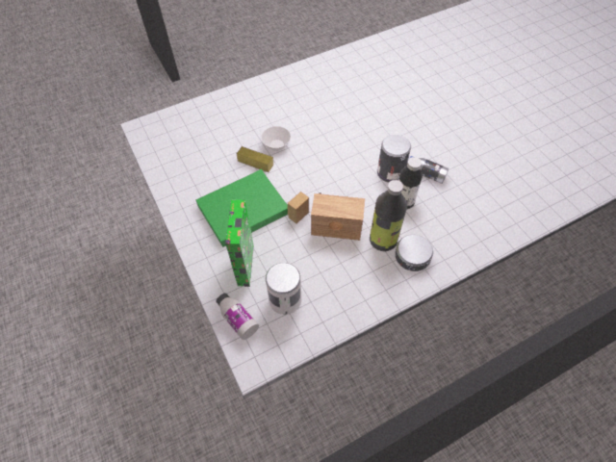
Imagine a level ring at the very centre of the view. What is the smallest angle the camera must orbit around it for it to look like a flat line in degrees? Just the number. 57
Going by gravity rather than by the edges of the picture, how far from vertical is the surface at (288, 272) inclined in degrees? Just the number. 90
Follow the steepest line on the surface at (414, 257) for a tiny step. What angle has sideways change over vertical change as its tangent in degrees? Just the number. 89
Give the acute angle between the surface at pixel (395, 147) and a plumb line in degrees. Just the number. 90
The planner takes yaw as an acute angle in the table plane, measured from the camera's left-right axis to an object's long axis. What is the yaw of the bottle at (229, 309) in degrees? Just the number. 49
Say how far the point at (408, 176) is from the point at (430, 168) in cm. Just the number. 14.3
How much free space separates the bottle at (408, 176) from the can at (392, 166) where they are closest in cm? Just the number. 3.3
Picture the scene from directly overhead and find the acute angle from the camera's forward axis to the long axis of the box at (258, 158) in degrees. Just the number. 64
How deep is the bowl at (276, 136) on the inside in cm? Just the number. 3.3
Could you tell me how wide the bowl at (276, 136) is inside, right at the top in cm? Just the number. 7.8
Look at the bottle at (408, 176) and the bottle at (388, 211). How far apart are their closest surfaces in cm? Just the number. 7.0
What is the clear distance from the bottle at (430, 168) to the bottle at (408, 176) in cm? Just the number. 6.1
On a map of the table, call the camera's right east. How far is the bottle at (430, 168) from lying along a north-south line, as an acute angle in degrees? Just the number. 59
